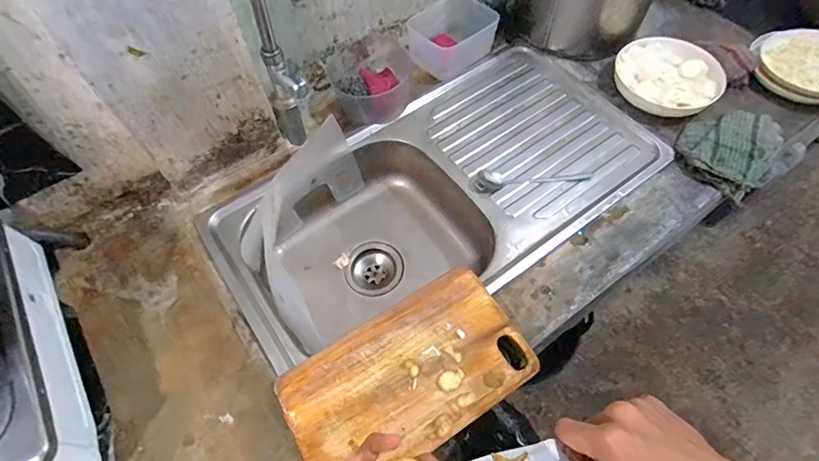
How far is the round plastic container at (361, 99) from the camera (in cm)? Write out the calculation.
Edges: (369, 35), (369, 124)
Real size ≈ 16.5 cm
Size in pixels = 124 - 35 = 89 px
Focal length ≈ 440 px
Depth = focal length · real size / size in pixels = 440 · 16.5 / 89 = 81.6 cm
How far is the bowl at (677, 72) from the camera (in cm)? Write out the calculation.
Edges: (614, 77), (726, 77)
Real size ≈ 20.4 cm
Size in pixels = 726 - 614 = 112 px
Depth = focal length · real size / size in pixels = 440 · 20.4 / 112 = 80.1 cm
